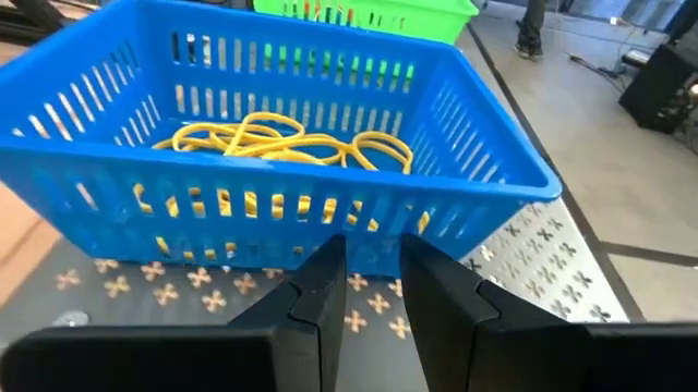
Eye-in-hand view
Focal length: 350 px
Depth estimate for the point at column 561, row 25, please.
422.2 centimetres.
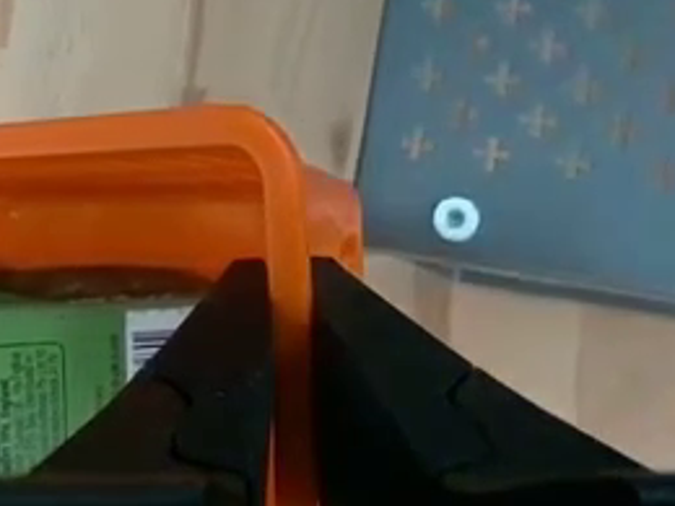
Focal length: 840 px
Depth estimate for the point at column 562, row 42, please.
17.6 centimetres.
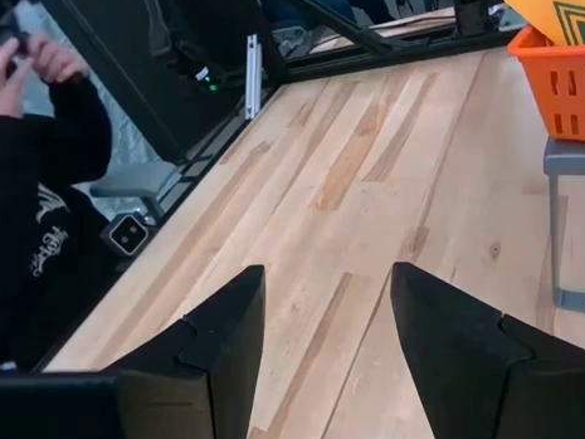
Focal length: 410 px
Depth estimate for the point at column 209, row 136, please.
310.2 centimetres.
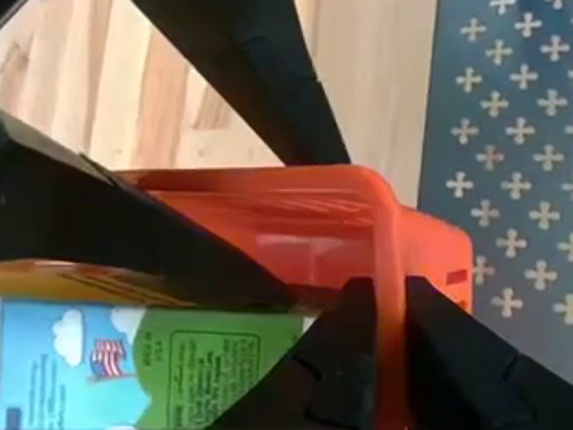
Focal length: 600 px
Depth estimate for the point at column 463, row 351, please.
7.4 centimetres.
